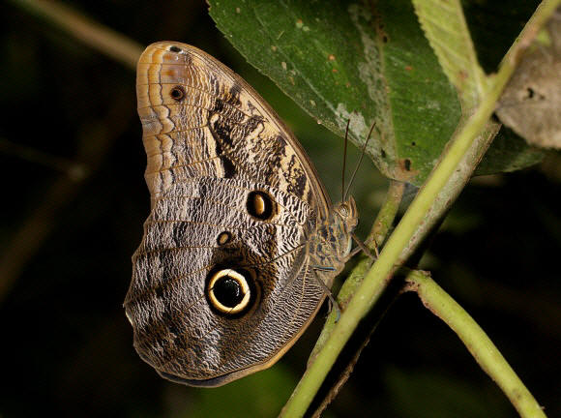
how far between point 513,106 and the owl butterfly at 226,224 10.0 centimetres.
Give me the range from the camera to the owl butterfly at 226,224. 25.4 centimetres.
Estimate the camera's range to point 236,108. 24.7 centimetres.
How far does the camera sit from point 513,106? 18.0 centimetres.
